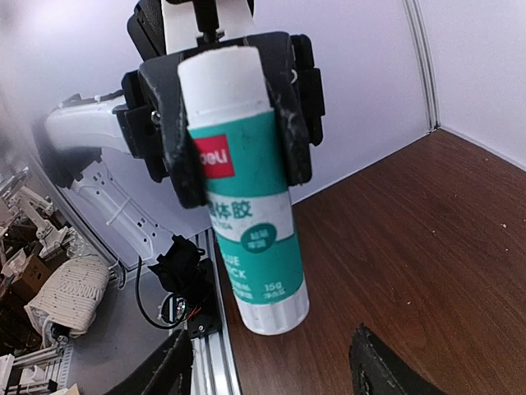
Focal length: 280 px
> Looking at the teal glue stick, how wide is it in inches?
0.8 inches.
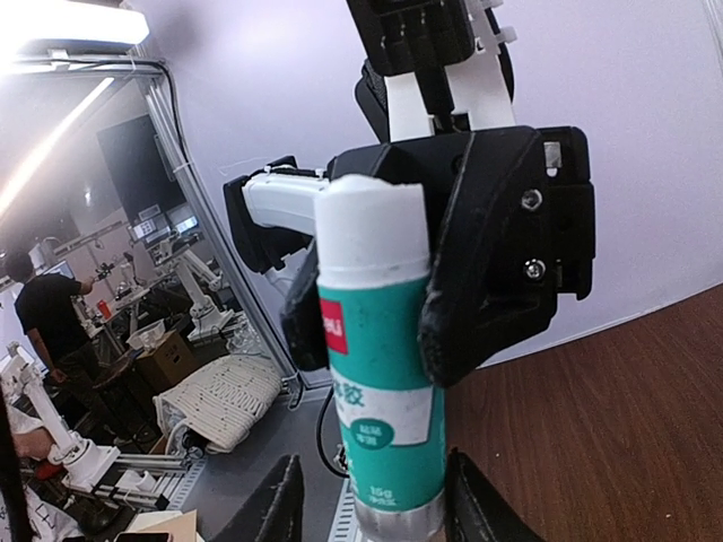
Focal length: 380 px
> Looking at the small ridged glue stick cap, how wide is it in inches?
0.8 inches.
